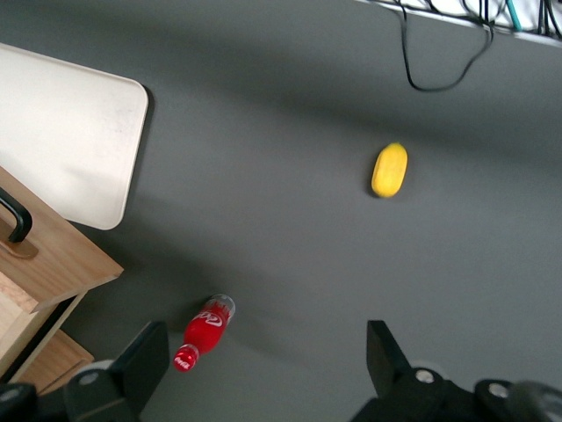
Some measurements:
the yellow lemon located at (389, 169) depth (from camera): 53.9 cm
depth of the handle located at (18, 214): 34.2 cm
the red bottle located at (203, 332) camera range: 49.1 cm
estimated depth of the cream tray located at (61, 140): 60.3 cm
